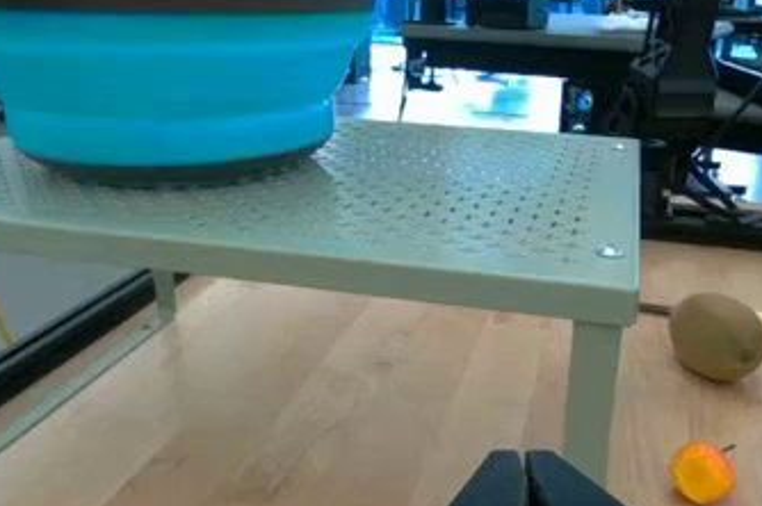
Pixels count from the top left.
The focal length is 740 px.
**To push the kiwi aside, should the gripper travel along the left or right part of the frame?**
right

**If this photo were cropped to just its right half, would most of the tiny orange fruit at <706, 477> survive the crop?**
yes

